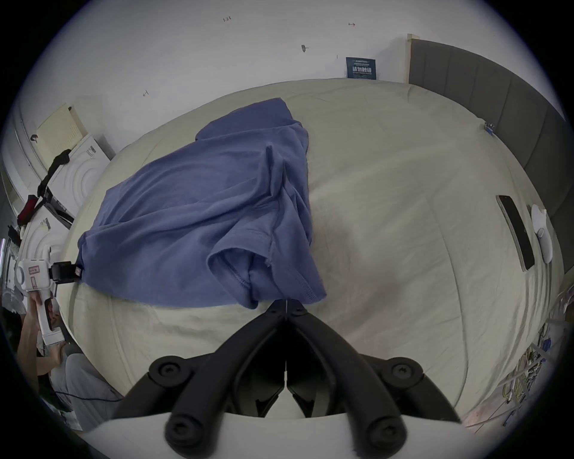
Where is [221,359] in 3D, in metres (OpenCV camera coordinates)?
(-0.025, 0.050, 0.050)

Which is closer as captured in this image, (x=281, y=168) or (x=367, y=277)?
(x=367, y=277)

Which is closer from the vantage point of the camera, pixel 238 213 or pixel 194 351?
pixel 194 351

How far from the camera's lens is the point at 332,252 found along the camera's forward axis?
152mm

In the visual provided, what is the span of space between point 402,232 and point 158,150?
64.5cm

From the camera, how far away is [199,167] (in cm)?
24.8

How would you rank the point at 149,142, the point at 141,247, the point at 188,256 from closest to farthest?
the point at 188,256 → the point at 141,247 → the point at 149,142

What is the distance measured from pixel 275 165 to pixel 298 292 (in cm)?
14.4

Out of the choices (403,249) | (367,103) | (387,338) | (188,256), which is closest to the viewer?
(387,338)

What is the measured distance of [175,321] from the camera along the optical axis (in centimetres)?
13.8

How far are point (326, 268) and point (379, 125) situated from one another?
0.968 ft

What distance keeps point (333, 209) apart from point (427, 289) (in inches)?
4.94

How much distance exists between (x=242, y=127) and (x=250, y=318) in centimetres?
29.6

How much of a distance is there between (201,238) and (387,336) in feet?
0.67

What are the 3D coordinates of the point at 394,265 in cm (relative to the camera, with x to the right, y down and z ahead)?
(9.8, 3.3, 13.4)

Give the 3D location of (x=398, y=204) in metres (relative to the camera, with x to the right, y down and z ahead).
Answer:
(0.126, -0.028, 0.165)

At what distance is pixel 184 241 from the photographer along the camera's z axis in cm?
17.5

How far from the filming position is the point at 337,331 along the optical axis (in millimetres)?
116

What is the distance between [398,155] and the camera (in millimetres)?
205

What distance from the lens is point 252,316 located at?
0.438ft

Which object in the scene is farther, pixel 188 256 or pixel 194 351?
pixel 188 256

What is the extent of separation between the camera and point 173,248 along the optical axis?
6.89 inches

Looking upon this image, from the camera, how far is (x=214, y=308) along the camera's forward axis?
142 millimetres
